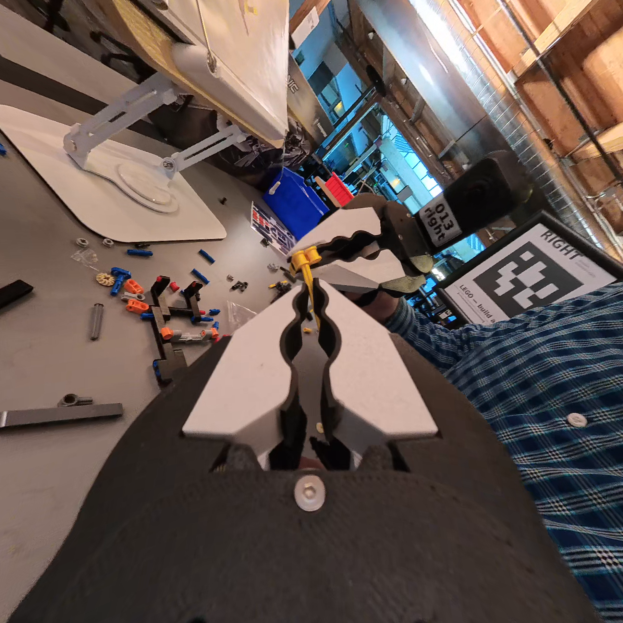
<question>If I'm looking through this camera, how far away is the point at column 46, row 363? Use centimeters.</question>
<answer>16.3 centimeters</answer>
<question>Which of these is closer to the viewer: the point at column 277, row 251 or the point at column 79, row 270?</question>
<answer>the point at column 79, row 270</answer>
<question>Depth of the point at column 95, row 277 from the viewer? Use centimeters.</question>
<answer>22.1 centimeters</answer>
